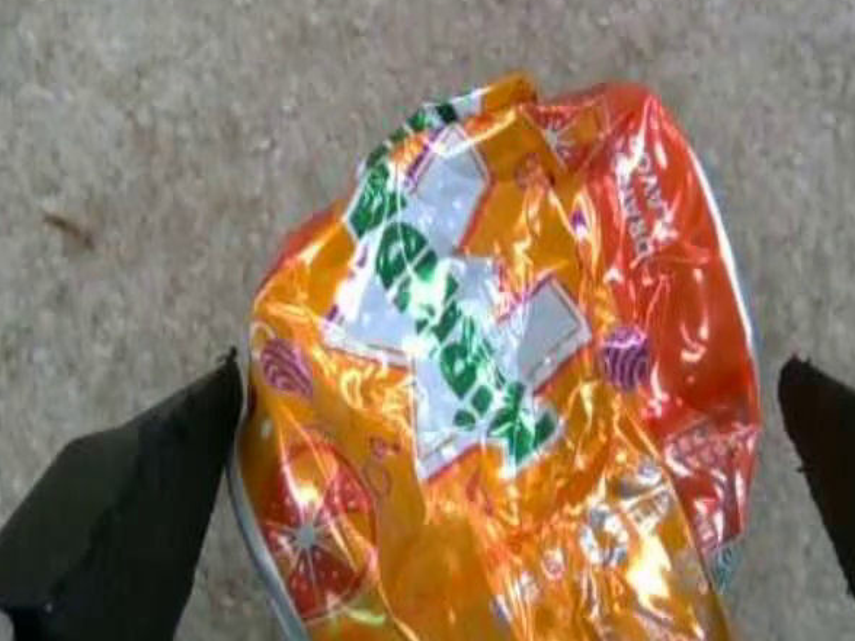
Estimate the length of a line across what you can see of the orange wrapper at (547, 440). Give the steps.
Physical span ≈ 8.4 cm
Endpoints: (245, 423), (754, 452)
Span in the image = √((754 - 245)² + (452 - 423)²) = 510 px
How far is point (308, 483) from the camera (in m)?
0.109
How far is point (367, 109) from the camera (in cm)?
15.4
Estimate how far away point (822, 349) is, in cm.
15.3
